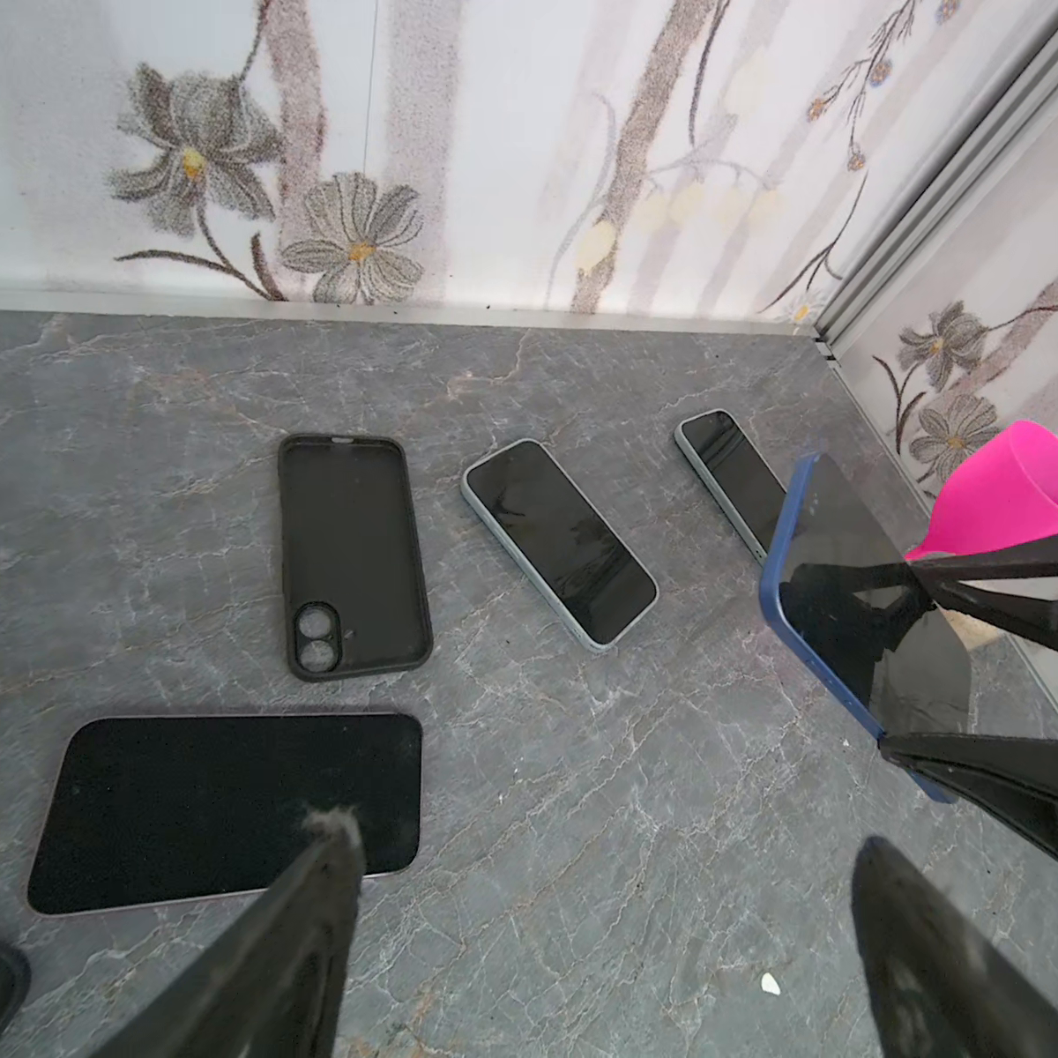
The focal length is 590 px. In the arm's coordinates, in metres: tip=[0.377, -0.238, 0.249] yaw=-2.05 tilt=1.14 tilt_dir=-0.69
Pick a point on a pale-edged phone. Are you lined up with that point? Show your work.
Pale-edged phone: pixel (560, 543)
Where the gripper would land if lowered straight down: (384, 944)
Error right in the picture ~ 0.070 m
Error up in the picture ~ 0.216 m
Picture right, in the arm's axes = (cos(yaw), sin(yaw)) = (cos(-2.05), sin(-2.05)) = (-0.461, -0.887)
Picture up, in the arm's axes = (-sin(yaw), cos(yaw)) = (0.887, -0.461)
Move = error right * picture right + error up * picture up = 0.070 * (-0.461, -0.887) + 0.216 * (0.887, -0.461) = (0.159, -0.162) m
Goal = tip + move = (0.377, -0.238) + (0.159, -0.162) = (0.536, -0.400) m
Distance to move = sqrt(0.159**2 + (-0.162)**2) = 0.227 m
Lined up (within 0.02 m)? 0.227 >= 0.02, so no
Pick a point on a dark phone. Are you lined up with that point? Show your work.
Dark phone: pixel (227, 812)
Where the gripper would land if lowered straight down: (384, 944)
Error right in the picture ~ -0.078 m
Error up in the picture ~ 0.044 m
Picture right, in the arm's axes = (cos(yaw), sin(yaw)) = (cos(-2.05), sin(-2.05)) = (-0.461, -0.887)
Picture up, in the arm's axes = (-sin(yaw), cos(yaw)) = (0.887, -0.461)
Move = error right * picture right + error up * picture up = -0.078 * (-0.461, -0.887) + 0.044 * (0.887, -0.461) = (0.075, 0.049) m
Goal = tip + move = (0.377, -0.238) + (0.075, 0.049) = (0.452, -0.189) m
Distance to move = sqrt(0.075**2 + 0.049**2) = 0.090 m
Lined up (within 0.02 m)? 0.090 >= 0.02, so no
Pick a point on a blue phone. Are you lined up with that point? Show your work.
Blue phone: pixel (860, 596)
Where the gripper would land if lowered straight down: (384, 944)
Error right in the picture ~ 0.124 m
Error up in the picture ~ 0.094 m
Picture right, in the arm's axes = (cos(yaw), sin(yaw)) = (cos(-2.05), sin(-2.05)) = (-0.461, -0.887)
Picture up, in the arm's axes = (-sin(yaw), cos(yaw)) = (0.887, -0.461)
Move = error right * picture right + error up * picture up = 0.124 * (-0.461, -0.887) + 0.094 * (0.887, -0.461) = (0.026, -0.153) m
Goal = tip + move = (0.377, -0.238) + (0.026, -0.153) = (0.403, -0.391) m
Distance to move = sqrt(0.026**2 + (-0.153)**2) = 0.155 m
Lined up (within 0.02 m)? 0.155 >= 0.02, so no
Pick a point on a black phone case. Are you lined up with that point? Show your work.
Black phone case: pixel (353, 558)
Where the gripper would land if lowered straight down: (384, 944)
Error right in the picture ~ -0.056 m
Error up in the picture ~ 0.176 m
Picture right, in the arm's axes = (cos(yaw), sin(yaw)) = (cos(-2.05), sin(-2.05)) = (-0.461, -0.887)
Picture up, in the arm's axes = (-sin(yaw), cos(yaw)) = (0.887, -0.461)
Move = error right * picture right + error up * picture up = -0.056 * (-0.461, -0.887) + 0.176 * (0.887, -0.461) = (0.182, -0.031) m
Goal = tip + move = (0.377, -0.238) + (0.182, -0.031) = (0.559, -0.269) m
Distance to move = sqrt(0.182**2 + (-0.031)**2) = 0.185 m
Lined up (within 0.02 m)? 0.185 >= 0.02, so no
